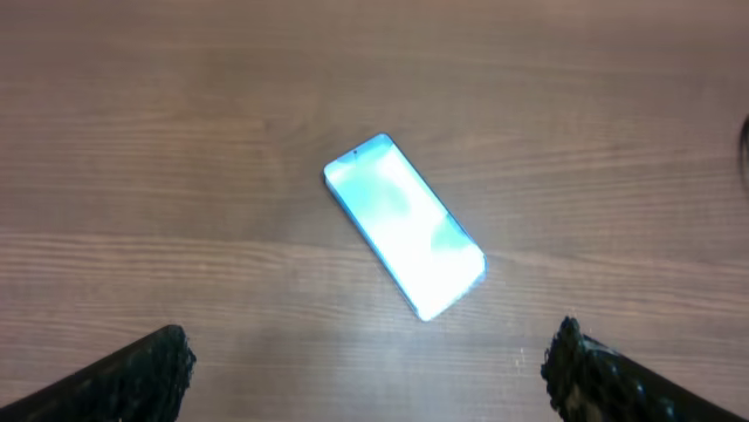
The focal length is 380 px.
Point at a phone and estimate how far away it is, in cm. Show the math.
Pixel: (405, 226)
Opposite edges: (356, 148), (459, 298)
Span in pixels = √((459 − 356)² + (298 − 148)²) = 182 px
True span ≈ 16.1 cm
Distance from the camera = focal length × true span / span in pixels = 380 × 16.1 / 182 = 33.6 cm
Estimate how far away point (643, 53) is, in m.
0.44
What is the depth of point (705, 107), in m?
0.42
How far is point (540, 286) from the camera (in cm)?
33.2
